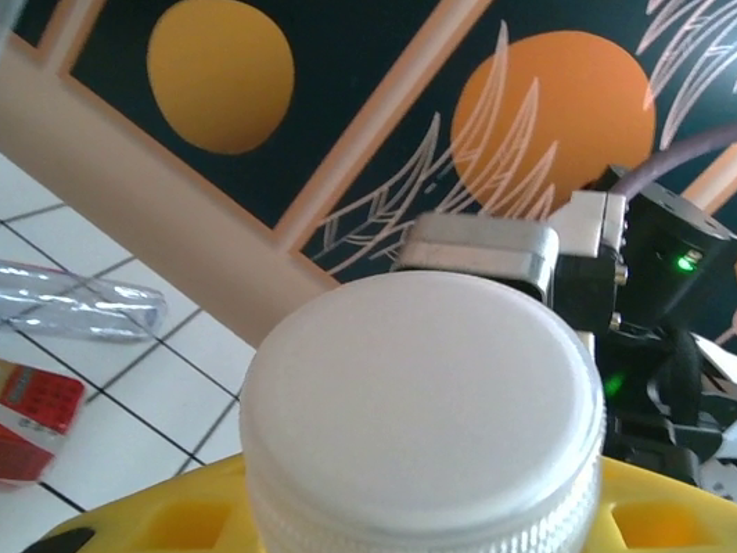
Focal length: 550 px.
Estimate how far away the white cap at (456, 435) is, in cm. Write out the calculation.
True size ≈ 4.1 cm
Edge pixels: (241, 435), (601, 435)
Size in the image = 601 − 241 = 360 px
Depth = focal length × true size ÷ size in the image = 550 × 4.1 ÷ 360 = 6.3 cm
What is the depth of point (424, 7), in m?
0.594
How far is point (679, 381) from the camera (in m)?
0.254
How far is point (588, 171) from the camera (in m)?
0.634
